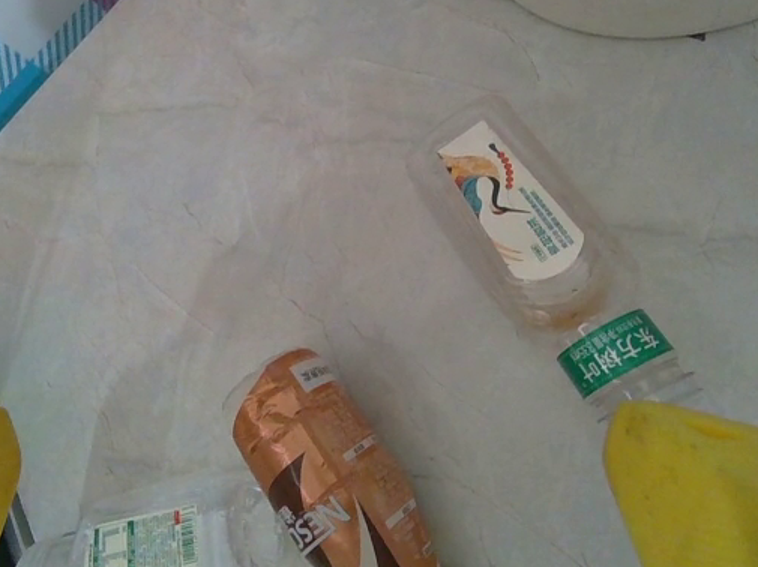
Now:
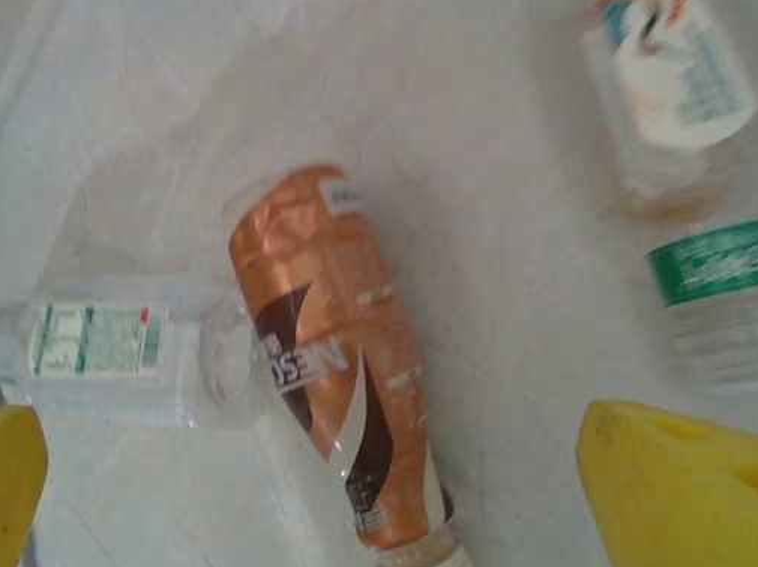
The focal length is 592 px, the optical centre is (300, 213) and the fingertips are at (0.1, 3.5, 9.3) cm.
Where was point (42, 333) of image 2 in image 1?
[94, 556]
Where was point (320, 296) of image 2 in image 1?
[313, 462]
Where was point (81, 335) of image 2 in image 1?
[127, 548]
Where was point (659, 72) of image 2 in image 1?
[511, 227]
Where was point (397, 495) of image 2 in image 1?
out of view
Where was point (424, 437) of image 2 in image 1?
[433, 562]
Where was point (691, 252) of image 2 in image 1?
[581, 353]
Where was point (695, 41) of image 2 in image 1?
[528, 199]
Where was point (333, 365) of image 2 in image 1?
[338, 519]
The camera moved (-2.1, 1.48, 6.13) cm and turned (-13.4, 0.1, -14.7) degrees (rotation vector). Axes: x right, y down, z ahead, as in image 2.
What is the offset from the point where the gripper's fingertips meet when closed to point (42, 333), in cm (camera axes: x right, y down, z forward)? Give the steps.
In image 1: (94, 556)
Lens distortion: small, but the parallax is too slight for a reliable depth
Depth ~ 25.0 cm
Right of the camera = (x - centre x) * depth / focal length = (42 - 300) * 25.0 / 592 = -10.9 cm
Down from the camera = (y - centre y) * depth / focal length = (333 - 213) * 25.0 / 592 = 5.1 cm
Offset = (right, down, depth) - fingertips = (-10.9, 5.1, 25.0) - (0.1, 3.5, 9.3) = (-11.0, 1.6, 15.7) cm
Between the fingers? no
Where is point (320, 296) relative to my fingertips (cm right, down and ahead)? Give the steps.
In image 1: (313, 462)
Lens distortion: small
With the camera's turn undone = (313, 462) rotated by (13.4, -0.1, 14.7) degrees = (269, 308)
Parallax in x = 269 - 320 = -51 px
Pixels from centre = 269 - 300 = -31 px
Depth = (focal length * move right - pixels from centre * move ahead) / parallax = (592 * (-2.1) - (-31) * 6.13) / (-51) = (-1243.2 - (-190.03)) / (-51) = -1053.17 / (-51) = 20.7 cm
Right of the camera = (x - centre x) * depth / focal length = (320 - 300) * 20.7 / 592 = 0.7 cm
Down from the camera = (y - centre y) * depth / focal length = (296 - 213) * 20.7 / 592 = 2.9 cm
Offset = (right, down, depth) - fingertips = (0.7, 2.9, 20.7) - (0.1, 3.5, 9.3) = (0.6, -0.6, 11.4) cm
Between the fingers? no
